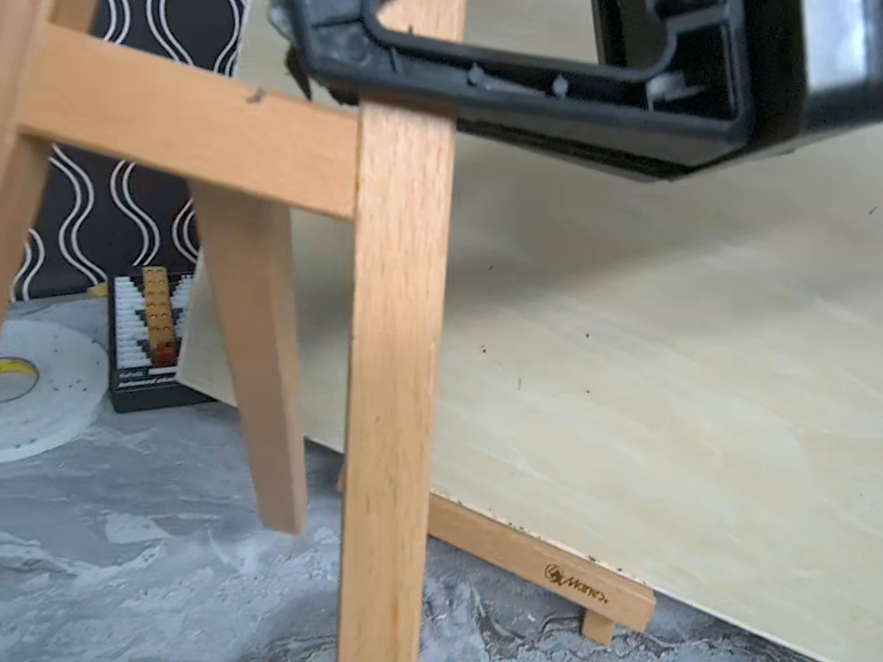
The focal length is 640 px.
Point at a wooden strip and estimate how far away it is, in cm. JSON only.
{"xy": [118, 100], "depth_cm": 12.9}
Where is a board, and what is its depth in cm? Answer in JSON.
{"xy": [762, 363], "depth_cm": 32.7}
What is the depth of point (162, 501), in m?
0.392
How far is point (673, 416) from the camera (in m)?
0.342
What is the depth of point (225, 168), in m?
0.132
